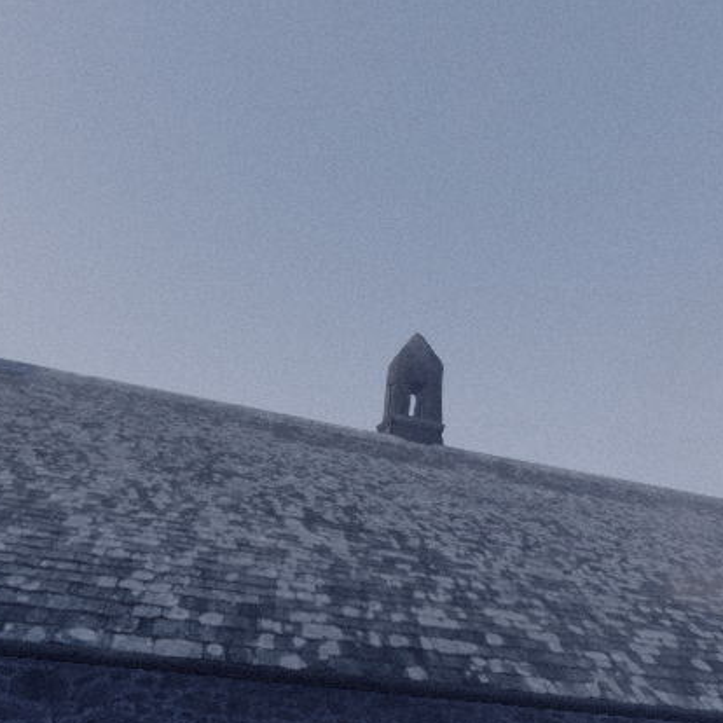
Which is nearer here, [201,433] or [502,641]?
[502,641]

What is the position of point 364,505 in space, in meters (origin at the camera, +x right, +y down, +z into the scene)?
(0.07, 3.49, 13.72)

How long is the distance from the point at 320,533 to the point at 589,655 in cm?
561

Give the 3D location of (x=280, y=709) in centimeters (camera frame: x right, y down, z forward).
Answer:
(-119, 514, 857)

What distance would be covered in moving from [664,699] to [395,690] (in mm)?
5031

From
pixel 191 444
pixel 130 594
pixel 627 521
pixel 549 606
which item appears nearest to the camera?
pixel 130 594

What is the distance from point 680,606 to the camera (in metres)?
13.1

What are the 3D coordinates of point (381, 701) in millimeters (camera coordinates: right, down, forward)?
(316, 5270, 8981)

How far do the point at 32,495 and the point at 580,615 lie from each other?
11134 millimetres

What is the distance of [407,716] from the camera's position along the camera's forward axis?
899 cm

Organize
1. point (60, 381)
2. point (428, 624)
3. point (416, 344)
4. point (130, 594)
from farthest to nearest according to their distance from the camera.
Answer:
point (416, 344), point (60, 381), point (428, 624), point (130, 594)

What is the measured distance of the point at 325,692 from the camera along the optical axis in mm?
8828

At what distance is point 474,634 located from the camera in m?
10.4

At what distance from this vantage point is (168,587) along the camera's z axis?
9.51 meters

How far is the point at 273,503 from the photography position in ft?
41.5

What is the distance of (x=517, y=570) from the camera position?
12.9 metres

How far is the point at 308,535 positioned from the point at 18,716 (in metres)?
5.49

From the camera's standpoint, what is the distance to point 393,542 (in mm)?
12542

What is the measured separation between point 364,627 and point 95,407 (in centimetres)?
909

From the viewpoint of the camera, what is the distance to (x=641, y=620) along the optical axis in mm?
12221

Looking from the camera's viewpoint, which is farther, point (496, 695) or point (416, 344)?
point (416, 344)

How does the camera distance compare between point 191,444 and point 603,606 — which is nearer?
point 603,606

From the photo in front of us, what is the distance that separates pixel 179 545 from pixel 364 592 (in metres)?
3.52
